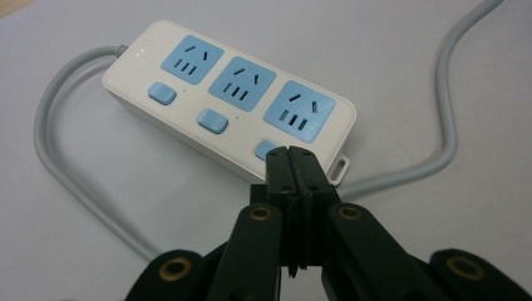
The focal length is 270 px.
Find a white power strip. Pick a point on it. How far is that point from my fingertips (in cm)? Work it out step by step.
Where the fingertips would meet: pixel (290, 166), depth ≈ 11.2 cm
White power strip: pixel (237, 108), depth ≈ 16.8 cm
Ahead = object depth − fingertip depth = 16.8 − 11.2 = 5.6 cm
Right of the fingertips ≈ -2.7 cm
Down from the fingertips ≈ -3.2 cm
Distance = √(ahead² + right² + down²) = √(5.6² + (-2.7)² + (-3.2)²) = 7.0 cm
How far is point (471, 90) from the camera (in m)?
0.196
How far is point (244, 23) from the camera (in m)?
0.236
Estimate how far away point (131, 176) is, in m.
0.187
